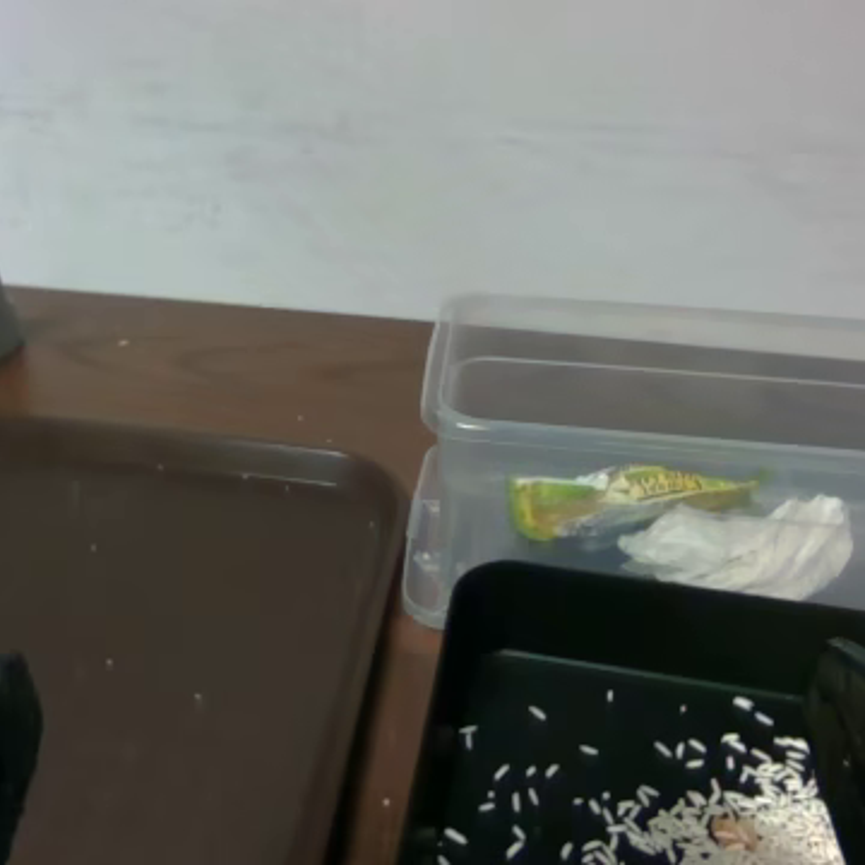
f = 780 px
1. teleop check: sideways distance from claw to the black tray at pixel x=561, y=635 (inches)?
right by 2.4
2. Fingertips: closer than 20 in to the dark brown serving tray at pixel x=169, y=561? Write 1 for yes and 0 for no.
1
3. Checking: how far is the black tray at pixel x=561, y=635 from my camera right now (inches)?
12.4
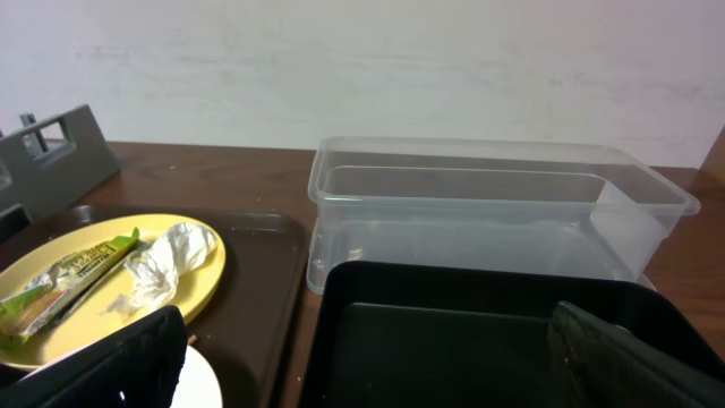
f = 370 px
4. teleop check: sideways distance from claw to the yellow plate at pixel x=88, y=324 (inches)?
left by 8.5
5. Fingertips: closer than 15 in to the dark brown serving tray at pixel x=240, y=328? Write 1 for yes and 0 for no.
1
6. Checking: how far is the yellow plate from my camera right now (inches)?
11.4
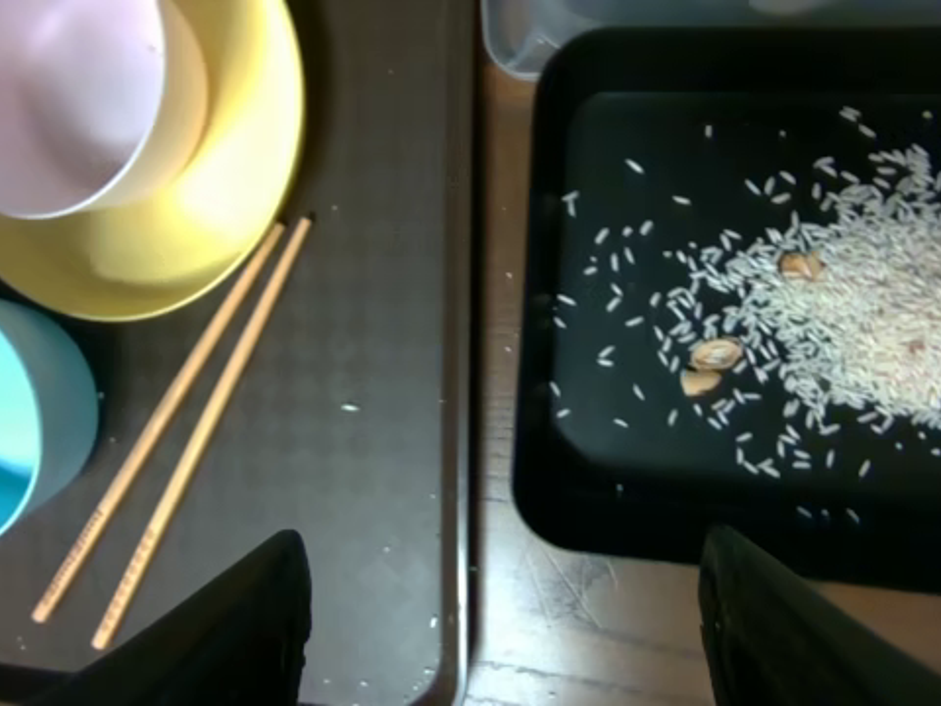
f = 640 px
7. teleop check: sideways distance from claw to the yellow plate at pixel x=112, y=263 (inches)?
left by 7.0
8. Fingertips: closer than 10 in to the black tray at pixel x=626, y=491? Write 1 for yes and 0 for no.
1
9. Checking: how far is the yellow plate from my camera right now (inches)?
11.6
